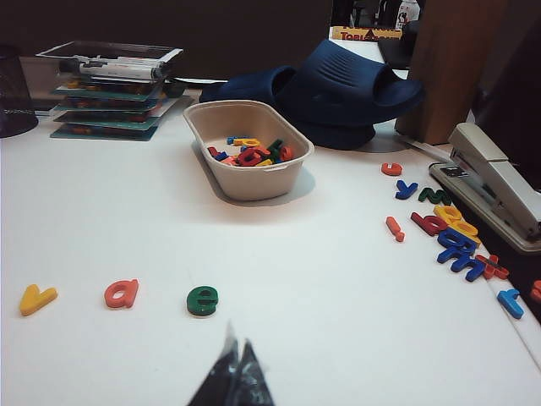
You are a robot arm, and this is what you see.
Side to side, the width of the green letter at (204, 300) is about 23 mm.
Looking at the green letter at (204, 300) and the stapler at (495, 181), what sits nearer the lens is the green letter.
